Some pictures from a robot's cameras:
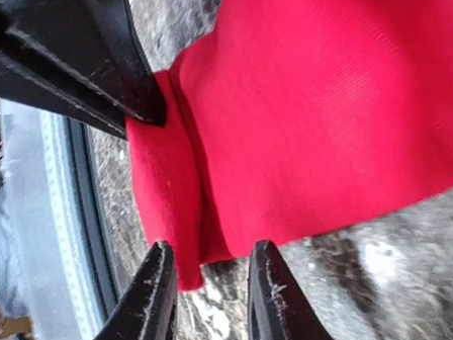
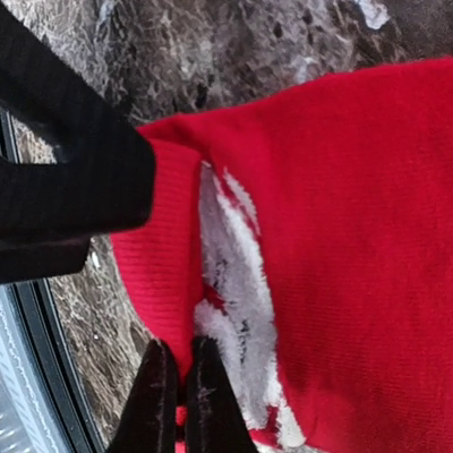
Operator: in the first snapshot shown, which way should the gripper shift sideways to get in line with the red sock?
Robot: right
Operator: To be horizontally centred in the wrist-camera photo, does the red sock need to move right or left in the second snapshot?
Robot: left
